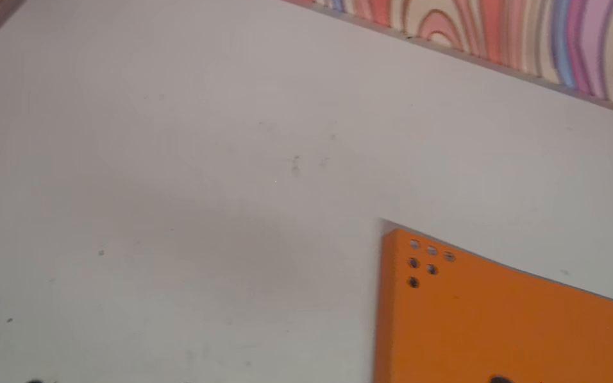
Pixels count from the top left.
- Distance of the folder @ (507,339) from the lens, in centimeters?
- The camera is 35.0 centimeters from the folder @ (507,339).
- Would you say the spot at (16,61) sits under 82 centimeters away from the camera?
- Yes
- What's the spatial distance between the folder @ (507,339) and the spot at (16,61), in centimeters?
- 46.5 centimeters or so.
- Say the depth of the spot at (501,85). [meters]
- 0.506 meters, roughly.
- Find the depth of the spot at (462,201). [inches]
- I'd estimate 16.2 inches.
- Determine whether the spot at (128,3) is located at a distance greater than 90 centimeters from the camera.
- No
